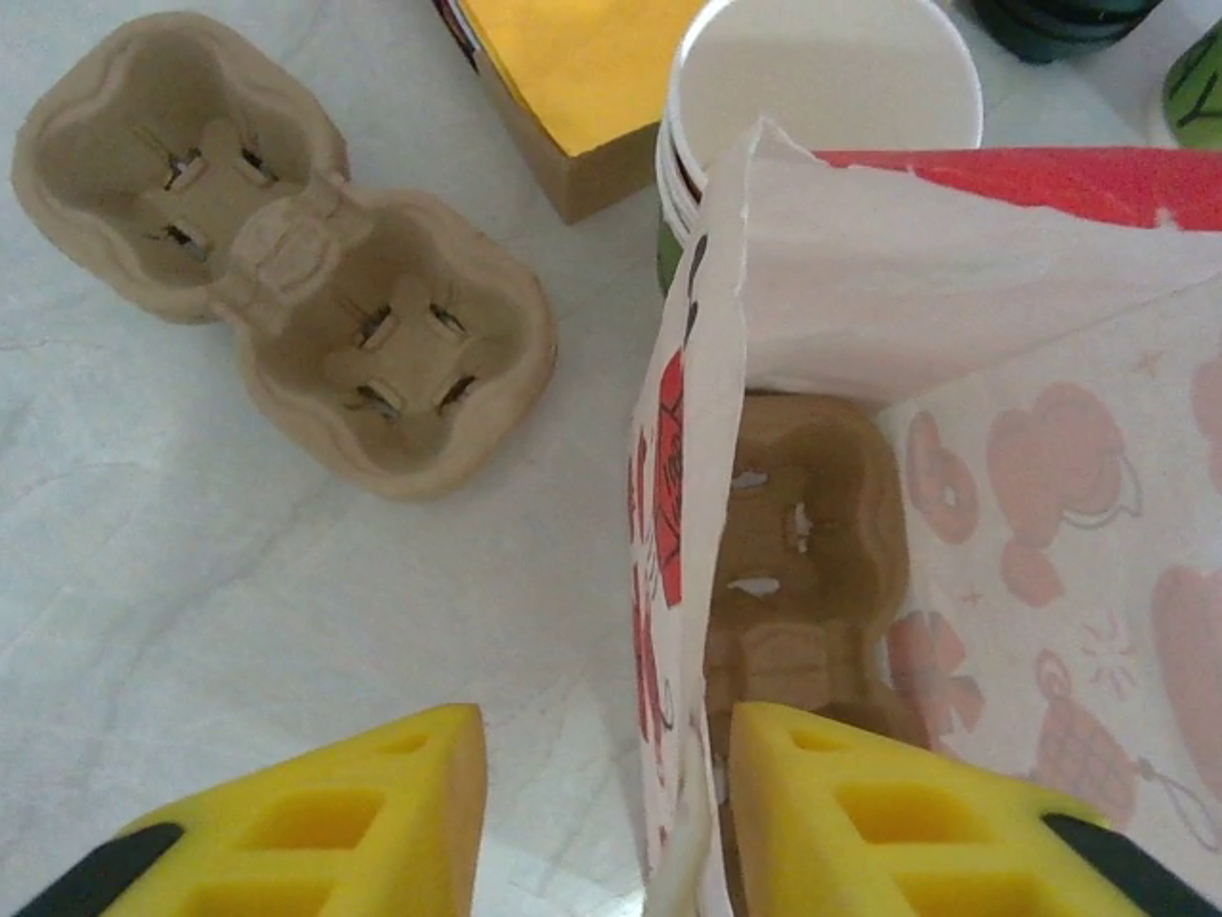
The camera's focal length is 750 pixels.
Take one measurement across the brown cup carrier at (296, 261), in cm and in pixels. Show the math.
Real size: about 21.5 cm
Endpoints: (67, 75), (507, 433)
Apparent size = sqrt((507 - 67)^2 + (433 - 75)^2) = 567 px
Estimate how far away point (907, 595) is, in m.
0.30
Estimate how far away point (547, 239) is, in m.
0.35
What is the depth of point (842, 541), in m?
0.31
